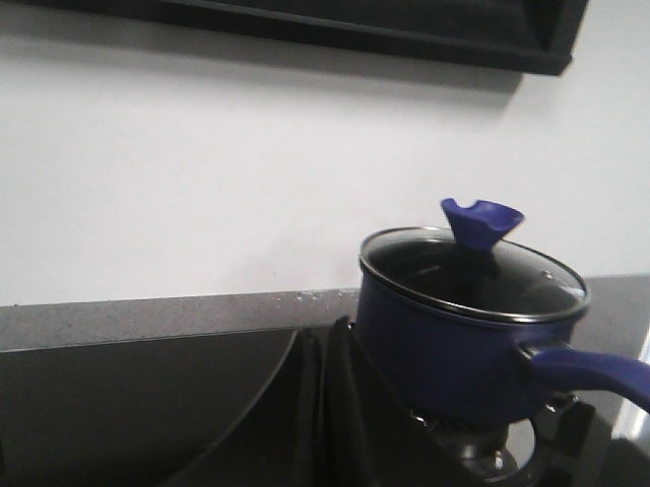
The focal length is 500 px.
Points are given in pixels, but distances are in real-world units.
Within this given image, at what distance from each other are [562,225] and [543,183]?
0.085 m

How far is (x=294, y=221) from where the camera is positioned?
62.6 cm

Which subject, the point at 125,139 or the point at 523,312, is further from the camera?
the point at 125,139

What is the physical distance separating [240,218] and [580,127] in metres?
0.486

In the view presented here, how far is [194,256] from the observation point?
0.598m

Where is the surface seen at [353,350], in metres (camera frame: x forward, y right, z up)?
(0.095, 0.005, -0.025)

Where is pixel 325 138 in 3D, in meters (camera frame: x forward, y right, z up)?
(0.601, -0.001, 0.100)

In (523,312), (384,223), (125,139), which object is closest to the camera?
(523,312)

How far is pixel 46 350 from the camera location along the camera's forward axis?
47.3 cm

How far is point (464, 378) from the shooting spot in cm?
32.3

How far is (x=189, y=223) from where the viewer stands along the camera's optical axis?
1.910 feet

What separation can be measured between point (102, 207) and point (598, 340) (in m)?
0.582

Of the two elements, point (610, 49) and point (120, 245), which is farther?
point (610, 49)

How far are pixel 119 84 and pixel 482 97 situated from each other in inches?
17.09

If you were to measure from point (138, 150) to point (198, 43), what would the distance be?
13.0 centimetres

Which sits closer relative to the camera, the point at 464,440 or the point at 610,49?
the point at 464,440

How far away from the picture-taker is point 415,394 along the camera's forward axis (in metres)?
0.342

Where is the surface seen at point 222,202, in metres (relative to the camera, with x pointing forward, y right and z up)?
(0.587, -0.121, 0.022)

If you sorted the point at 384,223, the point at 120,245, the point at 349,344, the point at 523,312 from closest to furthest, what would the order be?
1. the point at 349,344
2. the point at 523,312
3. the point at 120,245
4. the point at 384,223

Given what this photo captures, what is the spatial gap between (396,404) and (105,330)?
0.514 m

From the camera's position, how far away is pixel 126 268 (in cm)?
57.6

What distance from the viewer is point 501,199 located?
0.704m

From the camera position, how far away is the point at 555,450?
39.8 cm
